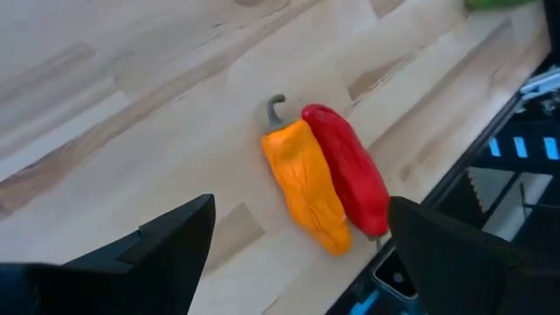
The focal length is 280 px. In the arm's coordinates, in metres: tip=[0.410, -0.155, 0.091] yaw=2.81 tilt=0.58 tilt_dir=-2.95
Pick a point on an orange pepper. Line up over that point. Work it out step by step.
Orange pepper: pixel (305, 187)
Spot straight below the gripper: (225, 179)
Offset right in the image ≈ 0.046 m
Offset up in the image ≈ -0.005 m
Image right, in the arm's axes = (cos(yaw), sin(yaw)) = (cos(2.81), sin(2.81)) = (-0.946, 0.326)
Image up, in the arm's axes = (-sin(yaw), cos(yaw)) = (-0.326, -0.946)
Move = offset right * image right + offset up * image up = 0.046 * (-0.946, 0.326) + (-0.005) * (-0.326, -0.946) = (-0.042, 0.020) m
Target = tip + move = (0.410, -0.155) + (-0.042, 0.020) = (0.368, -0.135) m
Length of the move = sqrt((-0.042)^2 + 0.020^2) = 0.047 m
Lined up to begin with (within 0.02 m)? 0.047 >= 0.02, so no
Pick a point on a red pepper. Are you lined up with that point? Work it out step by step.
Red pepper: pixel (350, 166)
Spot straight below the gripper: (225, 179)
Offset right in the image ≈ 0.084 m
Offset up in the image ≈ 0.008 m
Image right, in the arm's axes = (cos(yaw), sin(yaw)) = (cos(2.81), sin(2.81)) = (-0.946, 0.326)
Image up, in the arm's axes = (-sin(yaw), cos(yaw)) = (-0.326, -0.946)
Move = offset right * image right + offset up * image up = 0.084 * (-0.946, 0.326) + 0.008 * (-0.326, -0.946) = (-0.082, 0.020) m
Target = tip + move = (0.410, -0.155) + (-0.082, 0.020) = (0.328, -0.135) m
Length of the move = sqrt((-0.082)^2 + 0.020^2) = 0.084 m
Lined up (within 0.02 m)? 0.084 >= 0.02, so no
